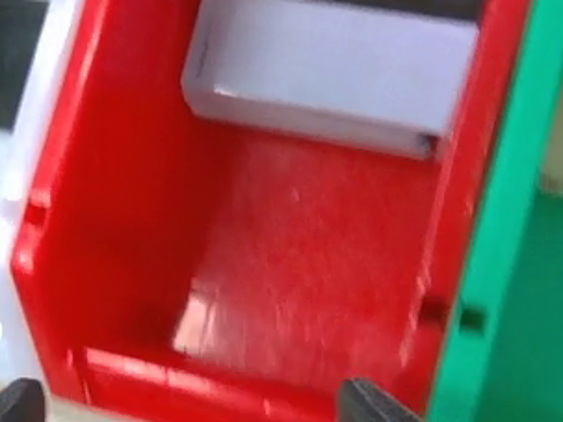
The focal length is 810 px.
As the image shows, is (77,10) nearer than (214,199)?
Yes

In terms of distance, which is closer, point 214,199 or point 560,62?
point 560,62

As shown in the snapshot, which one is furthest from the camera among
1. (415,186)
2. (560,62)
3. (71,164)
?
(415,186)

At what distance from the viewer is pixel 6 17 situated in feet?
1.062

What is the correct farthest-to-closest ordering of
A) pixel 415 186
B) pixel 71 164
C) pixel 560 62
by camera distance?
pixel 415 186 → pixel 71 164 → pixel 560 62

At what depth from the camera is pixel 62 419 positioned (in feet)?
0.969

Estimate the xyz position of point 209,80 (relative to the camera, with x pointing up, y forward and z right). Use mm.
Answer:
(43, 277, -25)

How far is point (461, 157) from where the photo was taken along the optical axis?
208 millimetres

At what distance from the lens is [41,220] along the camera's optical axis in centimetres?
22.9

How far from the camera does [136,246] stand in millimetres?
268

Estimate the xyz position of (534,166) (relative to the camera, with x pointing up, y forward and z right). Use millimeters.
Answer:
(10, 203, 60)

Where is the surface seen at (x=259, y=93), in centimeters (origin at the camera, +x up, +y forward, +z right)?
(3.8, 27.4, -0.8)

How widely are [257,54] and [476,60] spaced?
3.39 inches

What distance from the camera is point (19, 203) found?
228mm

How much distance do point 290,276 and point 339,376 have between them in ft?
0.128

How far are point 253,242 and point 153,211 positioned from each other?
0.039 metres

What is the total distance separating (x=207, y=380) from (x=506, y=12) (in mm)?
130

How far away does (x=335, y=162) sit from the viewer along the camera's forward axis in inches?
11.45

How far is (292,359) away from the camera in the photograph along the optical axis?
0.281 meters

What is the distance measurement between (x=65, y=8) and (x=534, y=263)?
0.548 feet

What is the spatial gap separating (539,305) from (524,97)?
0.089 meters

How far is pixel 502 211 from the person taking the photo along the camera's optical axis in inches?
7.93
